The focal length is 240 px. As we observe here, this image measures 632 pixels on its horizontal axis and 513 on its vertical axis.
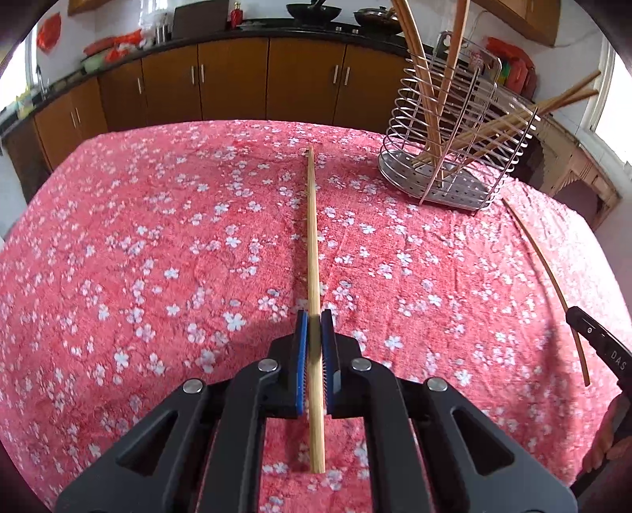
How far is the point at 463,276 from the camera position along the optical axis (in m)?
0.17

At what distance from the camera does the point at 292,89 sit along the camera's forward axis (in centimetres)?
104.9

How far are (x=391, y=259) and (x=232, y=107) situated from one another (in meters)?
1.35

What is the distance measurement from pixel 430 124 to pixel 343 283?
0.16 meters

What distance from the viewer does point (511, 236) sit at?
211 mm

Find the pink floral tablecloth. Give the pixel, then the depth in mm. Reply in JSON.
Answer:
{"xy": [158, 257], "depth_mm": 142}

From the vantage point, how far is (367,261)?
0.16m

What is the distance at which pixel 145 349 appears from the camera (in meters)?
0.10

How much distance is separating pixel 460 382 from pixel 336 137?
0.28 metres

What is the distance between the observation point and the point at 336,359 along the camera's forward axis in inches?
3.25

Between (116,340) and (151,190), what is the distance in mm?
141

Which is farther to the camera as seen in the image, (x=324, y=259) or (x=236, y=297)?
(x=324, y=259)

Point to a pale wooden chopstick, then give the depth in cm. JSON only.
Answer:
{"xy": [312, 237], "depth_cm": 16.2}

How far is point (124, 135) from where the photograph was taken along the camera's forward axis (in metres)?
0.25

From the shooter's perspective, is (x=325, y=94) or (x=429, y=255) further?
(x=325, y=94)

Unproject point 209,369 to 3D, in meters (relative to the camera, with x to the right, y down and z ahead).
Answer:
(-0.054, 0.058, 0.107)

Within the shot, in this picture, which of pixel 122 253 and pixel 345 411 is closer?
pixel 345 411

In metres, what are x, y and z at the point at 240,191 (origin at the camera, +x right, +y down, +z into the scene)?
(-0.062, -0.053, 0.190)

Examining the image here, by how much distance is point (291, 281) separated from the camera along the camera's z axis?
145 millimetres

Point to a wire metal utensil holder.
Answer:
(454,138)
